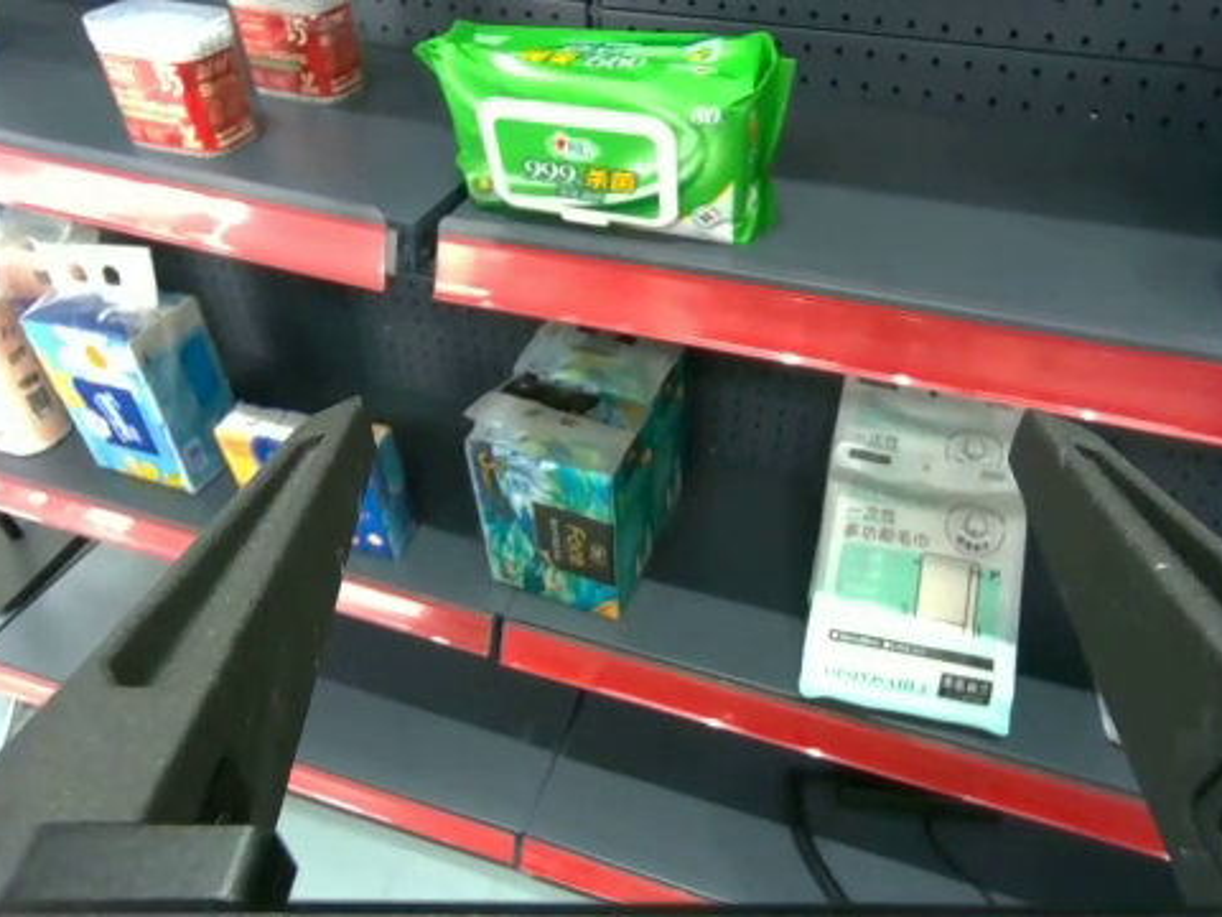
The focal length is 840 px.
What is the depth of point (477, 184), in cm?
50.6
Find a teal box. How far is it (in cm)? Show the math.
Pixel: (131, 357)
Opposite edges: (98, 293), (202, 486)
Apparent size = sqrt((202 - 98)^2 + (486 - 293)^2) = 219 px
Actual size: about 20.7 cm
Distance = focal length * actual size / apparent size = 840 * 20.7 / 219 = 79.4 cm
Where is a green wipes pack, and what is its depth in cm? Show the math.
Pixel: (617, 123)
Opposite edges: (453, 125), (776, 139)
Apparent size = sqrt((776 - 453)^2 + (139 - 125)^2) = 323 px
Actual size: about 18.4 cm
Distance = focal length * actual size / apparent size = 840 * 18.4 / 323 = 47.9 cm
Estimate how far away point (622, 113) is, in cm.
43.7
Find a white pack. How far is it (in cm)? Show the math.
Pixel: (922, 543)
Opposite edges: (821, 542), (1023, 570)
Apparent size = sqrt((1023 - 821)^2 + (570 - 542)^2) = 204 px
Actual size: about 17.2 cm
Distance = focal length * actual size / apparent size = 840 * 17.2 / 204 = 70.8 cm
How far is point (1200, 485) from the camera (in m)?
0.780
